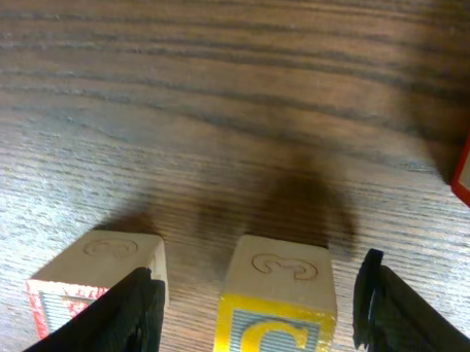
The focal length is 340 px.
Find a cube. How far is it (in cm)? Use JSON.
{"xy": [278, 305], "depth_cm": 8.3}
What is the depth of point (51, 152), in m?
0.115
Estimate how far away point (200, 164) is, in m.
0.107
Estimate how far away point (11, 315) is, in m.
0.144
